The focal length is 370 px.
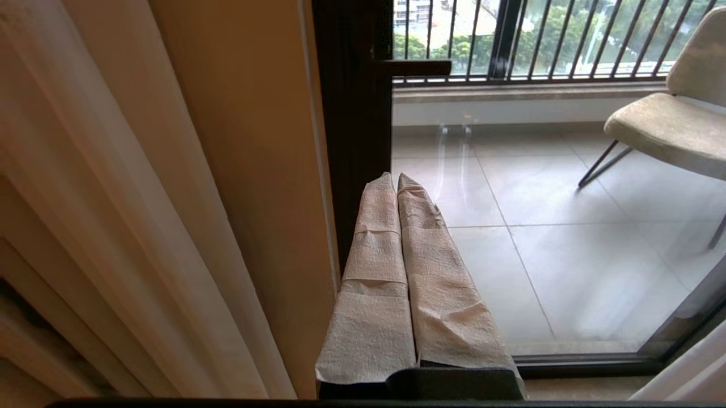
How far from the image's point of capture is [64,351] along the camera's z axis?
42.3cm

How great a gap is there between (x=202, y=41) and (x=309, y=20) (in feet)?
0.417

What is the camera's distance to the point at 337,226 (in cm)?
64.8

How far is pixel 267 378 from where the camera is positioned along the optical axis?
658 mm

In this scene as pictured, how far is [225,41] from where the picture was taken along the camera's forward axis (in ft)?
1.262

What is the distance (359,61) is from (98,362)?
504 millimetres

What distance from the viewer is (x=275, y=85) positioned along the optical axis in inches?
16.31

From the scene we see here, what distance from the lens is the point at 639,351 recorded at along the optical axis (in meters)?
1.210

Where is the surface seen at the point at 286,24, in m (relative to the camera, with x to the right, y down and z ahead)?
(-0.080, -0.194, 0.378)

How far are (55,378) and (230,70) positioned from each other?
0.399m

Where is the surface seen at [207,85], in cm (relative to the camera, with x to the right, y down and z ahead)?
(-17.5, -14.2, 41.1)

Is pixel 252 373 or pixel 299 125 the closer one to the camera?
pixel 299 125

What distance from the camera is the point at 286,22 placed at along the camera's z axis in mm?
377

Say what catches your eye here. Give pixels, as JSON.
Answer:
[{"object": "beige folds", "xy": [85, 198]}]

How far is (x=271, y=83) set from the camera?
16.27 inches

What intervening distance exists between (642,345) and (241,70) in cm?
143.8
